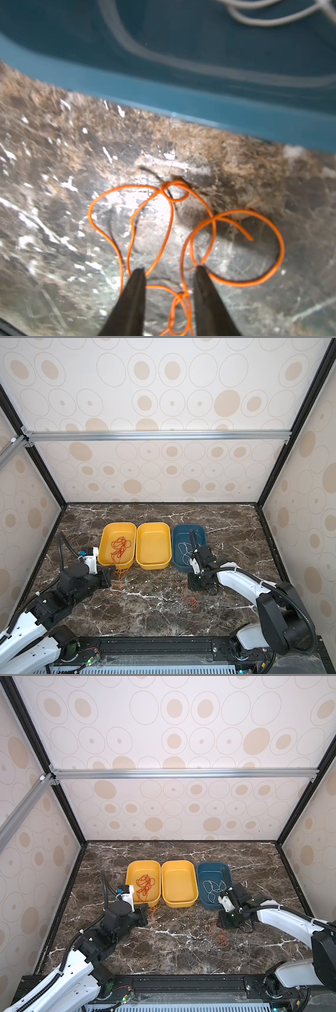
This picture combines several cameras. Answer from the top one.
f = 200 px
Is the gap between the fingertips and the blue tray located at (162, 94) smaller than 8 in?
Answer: yes
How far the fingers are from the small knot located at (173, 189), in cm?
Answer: 4.4 cm
